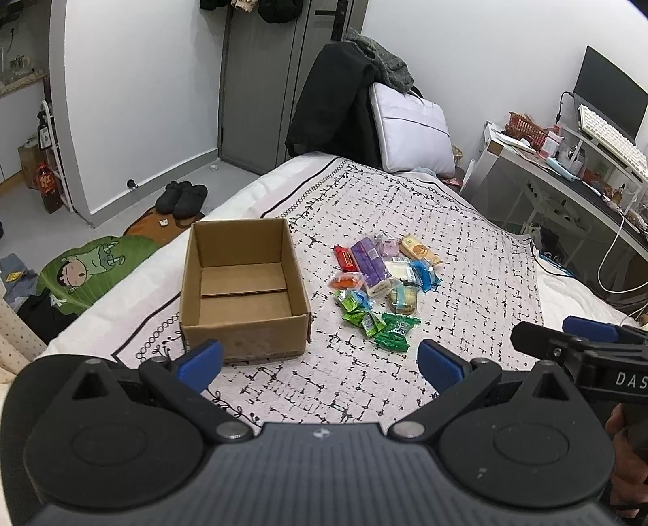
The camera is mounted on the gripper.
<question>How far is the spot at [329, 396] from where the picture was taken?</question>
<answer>Around 36.6 cm</answer>
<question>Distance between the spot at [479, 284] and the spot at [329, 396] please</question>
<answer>Around 38.4 cm</answer>
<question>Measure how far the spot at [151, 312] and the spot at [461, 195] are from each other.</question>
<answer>Around 95.2 cm</answer>
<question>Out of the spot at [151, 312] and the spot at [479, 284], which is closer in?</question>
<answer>The spot at [151, 312]</answer>
